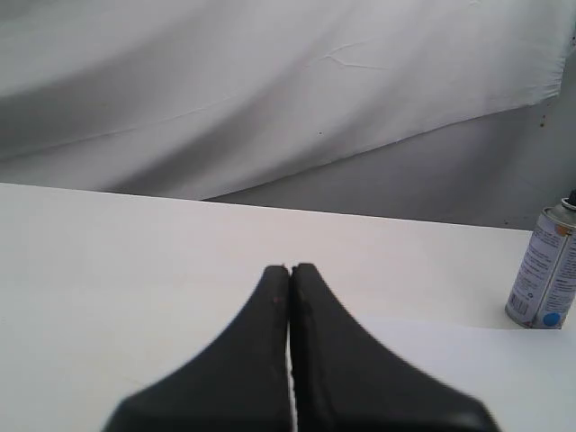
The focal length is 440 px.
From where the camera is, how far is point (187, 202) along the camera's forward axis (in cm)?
73.2

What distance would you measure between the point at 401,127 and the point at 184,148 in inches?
20.23

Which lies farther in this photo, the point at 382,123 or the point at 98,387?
the point at 382,123

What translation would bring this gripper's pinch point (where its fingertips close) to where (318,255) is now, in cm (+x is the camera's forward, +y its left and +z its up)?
(48.7, -4.2, -4.9)

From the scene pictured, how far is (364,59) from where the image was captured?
0.99m

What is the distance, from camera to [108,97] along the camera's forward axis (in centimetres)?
95.7

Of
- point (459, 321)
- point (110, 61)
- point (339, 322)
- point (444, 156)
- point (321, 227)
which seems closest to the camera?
point (339, 322)

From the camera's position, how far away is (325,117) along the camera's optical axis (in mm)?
1029

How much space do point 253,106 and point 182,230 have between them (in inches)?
17.73

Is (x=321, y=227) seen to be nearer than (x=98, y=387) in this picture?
No

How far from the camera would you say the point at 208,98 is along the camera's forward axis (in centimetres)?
97.8

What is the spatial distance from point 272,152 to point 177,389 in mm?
996

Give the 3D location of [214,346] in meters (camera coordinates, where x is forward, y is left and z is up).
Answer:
(0.076, 0.012, -0.026)

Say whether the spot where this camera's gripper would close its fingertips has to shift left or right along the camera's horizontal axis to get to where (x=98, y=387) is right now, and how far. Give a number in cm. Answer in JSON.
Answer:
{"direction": "left", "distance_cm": 15.4}

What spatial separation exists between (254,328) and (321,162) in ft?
3.28

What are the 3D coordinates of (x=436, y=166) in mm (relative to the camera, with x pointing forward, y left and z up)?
(1097, -372, 72)

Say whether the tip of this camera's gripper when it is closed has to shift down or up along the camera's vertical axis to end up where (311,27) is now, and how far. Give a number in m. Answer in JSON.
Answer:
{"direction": "up", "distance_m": 0.391}

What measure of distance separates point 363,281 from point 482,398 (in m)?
0.19

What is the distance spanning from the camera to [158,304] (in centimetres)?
47.2

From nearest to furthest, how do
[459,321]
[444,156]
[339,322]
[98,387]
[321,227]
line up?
[339,322] < [98,387] < [459,321] < [321,227] < [444,156]

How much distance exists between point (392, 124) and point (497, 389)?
73.7 centimetres

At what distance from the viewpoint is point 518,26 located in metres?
0.97

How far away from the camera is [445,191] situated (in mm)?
1120

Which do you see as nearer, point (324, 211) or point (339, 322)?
point (339, 322)

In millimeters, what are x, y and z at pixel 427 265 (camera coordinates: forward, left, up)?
(615, -196, -95)

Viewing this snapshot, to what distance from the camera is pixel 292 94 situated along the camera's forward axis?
99.9 centimetres

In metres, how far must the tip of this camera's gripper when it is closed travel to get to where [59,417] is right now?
0.30
